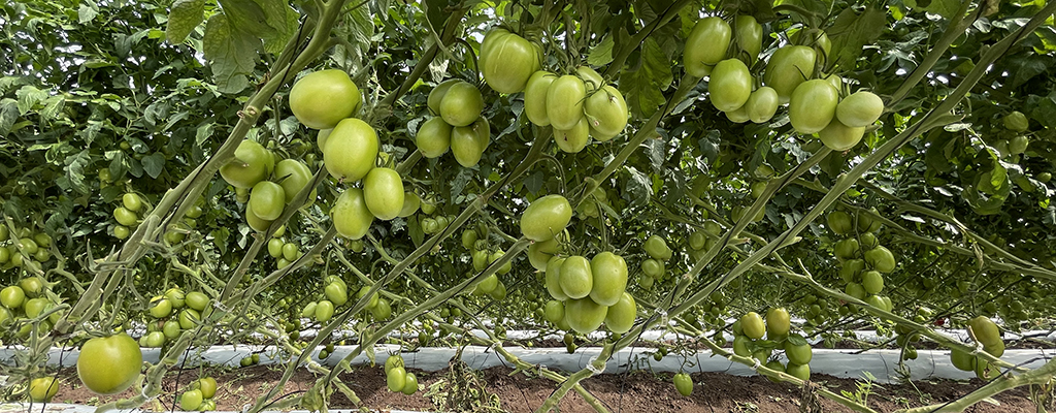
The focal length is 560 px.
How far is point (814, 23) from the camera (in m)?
0.609
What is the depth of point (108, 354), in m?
0.826
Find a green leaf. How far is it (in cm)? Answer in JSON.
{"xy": [229, 54], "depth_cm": 67.0}
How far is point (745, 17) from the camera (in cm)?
61.4
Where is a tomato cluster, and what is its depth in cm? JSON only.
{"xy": [575, 106], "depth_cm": 54.6}
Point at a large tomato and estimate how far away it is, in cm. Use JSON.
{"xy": [324, 98], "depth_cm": 57.9}
